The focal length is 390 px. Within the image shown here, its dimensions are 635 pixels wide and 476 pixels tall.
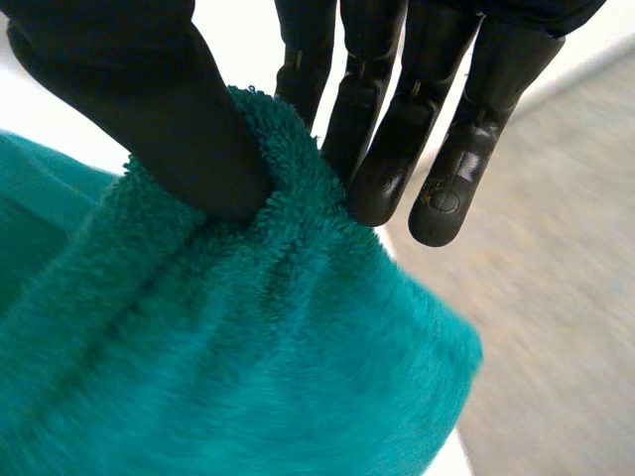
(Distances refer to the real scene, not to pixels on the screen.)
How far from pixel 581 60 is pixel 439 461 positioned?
29.46 inches

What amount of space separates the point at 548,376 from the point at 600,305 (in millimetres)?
127

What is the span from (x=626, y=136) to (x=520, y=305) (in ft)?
1.091

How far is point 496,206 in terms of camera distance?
2.353 feet

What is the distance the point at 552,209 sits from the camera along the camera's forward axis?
65.6 centimetres

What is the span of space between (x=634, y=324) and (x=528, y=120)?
41.4 centimetres

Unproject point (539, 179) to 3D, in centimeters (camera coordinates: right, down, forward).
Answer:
(40.1, -9.8, 69.1)

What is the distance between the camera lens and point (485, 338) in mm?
628

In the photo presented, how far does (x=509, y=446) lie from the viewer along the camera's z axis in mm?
549

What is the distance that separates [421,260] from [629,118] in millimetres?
417

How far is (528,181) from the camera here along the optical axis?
701 mm

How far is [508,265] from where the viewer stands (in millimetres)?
659

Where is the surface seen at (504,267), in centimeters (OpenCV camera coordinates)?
(32.4, 5.5, 66.1)

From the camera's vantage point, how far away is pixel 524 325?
0.604 meters

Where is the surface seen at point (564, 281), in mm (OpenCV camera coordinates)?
(386, 72, 599)

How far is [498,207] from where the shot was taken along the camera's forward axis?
714mm

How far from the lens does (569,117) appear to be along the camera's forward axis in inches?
27.92

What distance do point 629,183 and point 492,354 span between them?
0.342 meters
